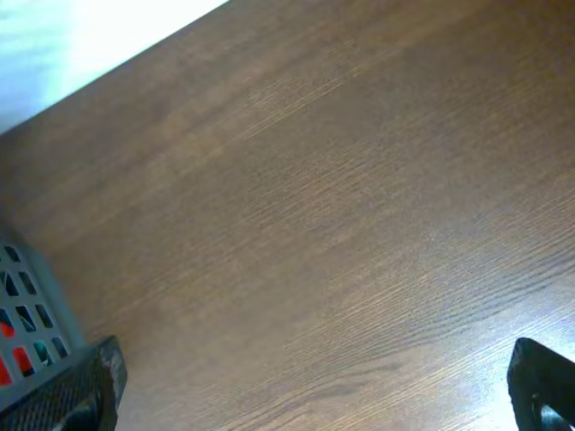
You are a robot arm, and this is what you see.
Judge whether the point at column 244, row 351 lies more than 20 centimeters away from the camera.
Yes.

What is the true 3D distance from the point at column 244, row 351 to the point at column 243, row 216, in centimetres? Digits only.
13.6

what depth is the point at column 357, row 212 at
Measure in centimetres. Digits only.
38.4

